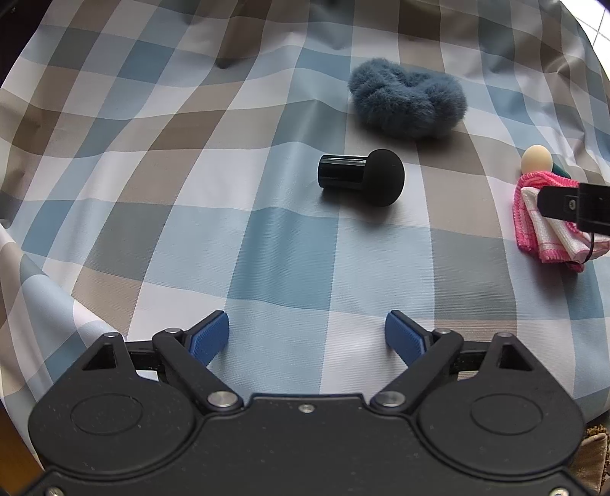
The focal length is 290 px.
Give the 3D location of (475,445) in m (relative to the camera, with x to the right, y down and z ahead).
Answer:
(0.033, 0.038, 0.038)

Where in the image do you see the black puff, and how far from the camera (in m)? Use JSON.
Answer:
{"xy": [362, 177], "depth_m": 0.174}

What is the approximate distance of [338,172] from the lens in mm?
179

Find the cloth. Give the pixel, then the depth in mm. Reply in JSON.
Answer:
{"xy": [549, 225], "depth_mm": 147}

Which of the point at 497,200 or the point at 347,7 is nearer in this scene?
the point at 497,200

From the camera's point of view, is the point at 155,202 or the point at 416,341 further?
the point at 155,202

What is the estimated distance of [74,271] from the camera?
168 millimetres

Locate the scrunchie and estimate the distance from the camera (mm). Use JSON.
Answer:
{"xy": [408, 101], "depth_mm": 197}

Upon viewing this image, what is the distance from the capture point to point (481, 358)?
80mm

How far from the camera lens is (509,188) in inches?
7.87

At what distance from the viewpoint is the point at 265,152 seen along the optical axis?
0.22 metres

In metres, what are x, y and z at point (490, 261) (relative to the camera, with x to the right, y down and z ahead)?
(0.126, 0.009, 0.168)

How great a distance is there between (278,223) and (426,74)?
0.20 meters

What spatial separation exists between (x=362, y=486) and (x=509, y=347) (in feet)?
0.23

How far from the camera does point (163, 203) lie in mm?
199

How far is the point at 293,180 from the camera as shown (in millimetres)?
199

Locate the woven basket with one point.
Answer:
[593, 450]

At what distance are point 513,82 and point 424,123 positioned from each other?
0.25 m

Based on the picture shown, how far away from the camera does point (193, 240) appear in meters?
0.18

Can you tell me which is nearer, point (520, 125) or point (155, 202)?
point (155, 202)

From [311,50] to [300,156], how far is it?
0.20 meters
